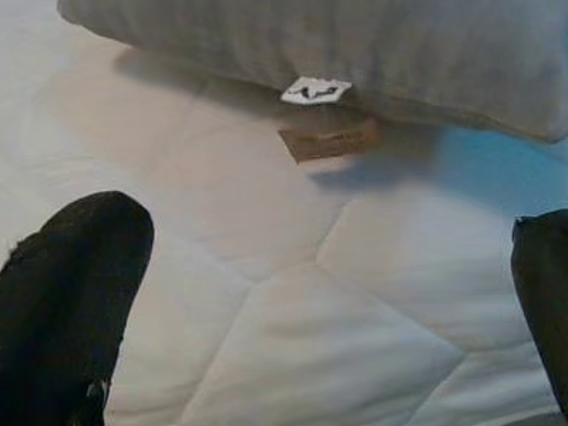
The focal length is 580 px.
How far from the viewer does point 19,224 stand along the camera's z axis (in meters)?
0.347

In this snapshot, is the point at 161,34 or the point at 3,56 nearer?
the point at 161,34

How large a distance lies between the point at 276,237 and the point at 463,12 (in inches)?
5.85

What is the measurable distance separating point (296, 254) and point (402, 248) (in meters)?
0.053

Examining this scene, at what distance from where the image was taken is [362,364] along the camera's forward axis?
296 mm

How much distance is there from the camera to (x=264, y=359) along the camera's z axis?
0.973 feet

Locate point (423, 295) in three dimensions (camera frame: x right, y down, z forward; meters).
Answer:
(0.068, 0.040, 0.287)

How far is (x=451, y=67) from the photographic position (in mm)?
201

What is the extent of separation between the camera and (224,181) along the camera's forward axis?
319 millimetres

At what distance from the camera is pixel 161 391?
305 millimetres

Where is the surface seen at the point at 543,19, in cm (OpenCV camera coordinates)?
(8.9, -6.6, 19.4)

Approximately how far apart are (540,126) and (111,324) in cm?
16.7

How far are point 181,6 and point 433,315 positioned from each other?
0.633ft

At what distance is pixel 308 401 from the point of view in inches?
11.92

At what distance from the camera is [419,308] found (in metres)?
0.288

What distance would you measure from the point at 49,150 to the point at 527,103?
288 millimetres

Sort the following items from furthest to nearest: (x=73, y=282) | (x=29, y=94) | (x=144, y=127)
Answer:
1. (x=29, y=94)
2. (x=144, y=127)
3. (x=73, y=282)

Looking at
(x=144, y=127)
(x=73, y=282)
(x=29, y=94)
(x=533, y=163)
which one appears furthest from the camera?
(x=29, y=94)

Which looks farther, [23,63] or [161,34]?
[23,63]

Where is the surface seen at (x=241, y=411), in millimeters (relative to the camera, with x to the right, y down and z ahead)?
(-22, 102, 304)

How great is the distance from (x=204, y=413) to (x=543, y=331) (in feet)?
0.803

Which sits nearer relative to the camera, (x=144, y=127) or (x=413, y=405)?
(x=413, y=405)

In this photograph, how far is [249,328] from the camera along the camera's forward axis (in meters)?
0.297
